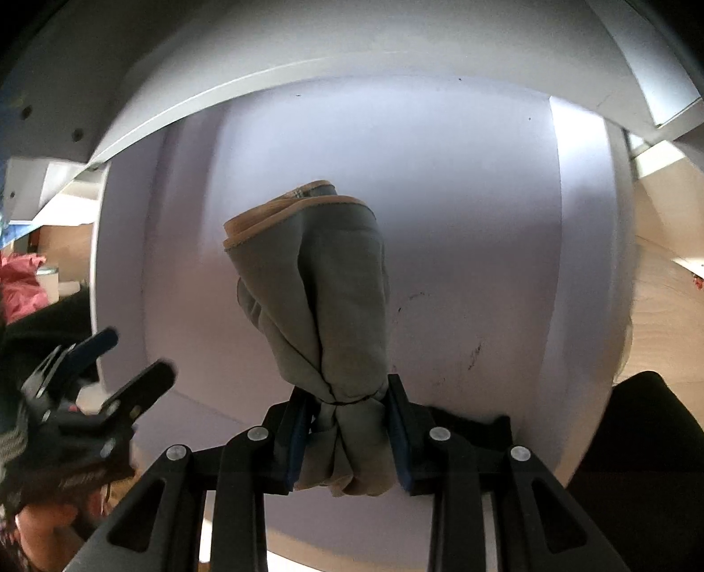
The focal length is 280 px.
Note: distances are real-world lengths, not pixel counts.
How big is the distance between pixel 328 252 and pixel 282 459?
0.217 feet

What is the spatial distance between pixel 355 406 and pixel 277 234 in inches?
2.59

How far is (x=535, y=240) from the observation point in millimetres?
161

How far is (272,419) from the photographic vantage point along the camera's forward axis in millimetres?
84

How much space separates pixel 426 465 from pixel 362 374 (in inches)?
1.53

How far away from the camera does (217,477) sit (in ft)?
0.189

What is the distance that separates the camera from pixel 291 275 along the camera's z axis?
8.4 centimetres

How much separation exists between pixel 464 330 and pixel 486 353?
0.025m

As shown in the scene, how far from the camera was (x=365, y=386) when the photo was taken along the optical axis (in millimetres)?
94

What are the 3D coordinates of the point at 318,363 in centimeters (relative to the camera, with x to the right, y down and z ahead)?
(-1.2, 2.7, 9.3)

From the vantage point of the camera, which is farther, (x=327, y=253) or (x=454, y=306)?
(x=454, y=306)

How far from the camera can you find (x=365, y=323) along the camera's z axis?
0.303 feet

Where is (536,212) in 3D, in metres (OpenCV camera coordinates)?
(0.132, -0.055, 0.160)

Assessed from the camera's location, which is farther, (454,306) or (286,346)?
(454,306)

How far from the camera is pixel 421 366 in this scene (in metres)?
0.184

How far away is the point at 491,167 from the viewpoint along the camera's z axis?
165 mm

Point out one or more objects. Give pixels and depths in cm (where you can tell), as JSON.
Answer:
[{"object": "tan hem", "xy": [283, 221], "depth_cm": 8.0}, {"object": "white drawer", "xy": [581, 247]}]

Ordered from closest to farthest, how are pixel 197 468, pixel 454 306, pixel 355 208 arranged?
pixel 197 468
pixel 355 208
pixel 454 306
